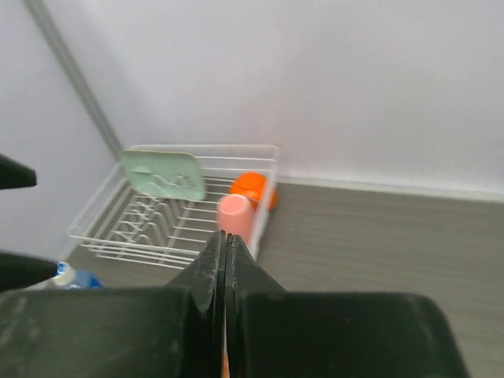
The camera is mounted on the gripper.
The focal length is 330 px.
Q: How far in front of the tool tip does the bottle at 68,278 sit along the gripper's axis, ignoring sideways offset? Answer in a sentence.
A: Moving straight along its axis, the tool tip reaches the level of the bottle at 68,278 after 0.15 m.
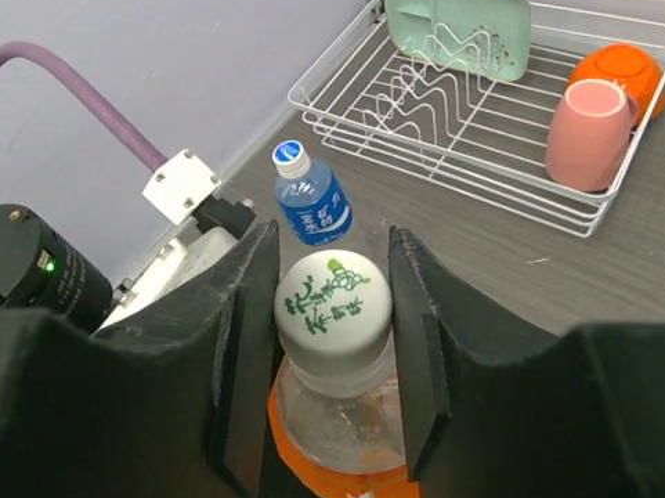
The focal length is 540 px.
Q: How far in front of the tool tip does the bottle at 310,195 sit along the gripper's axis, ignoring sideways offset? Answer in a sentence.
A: Moving straight along its axis, the tool tip reaches the level of the bottle at 310,195 after 0.23 m.
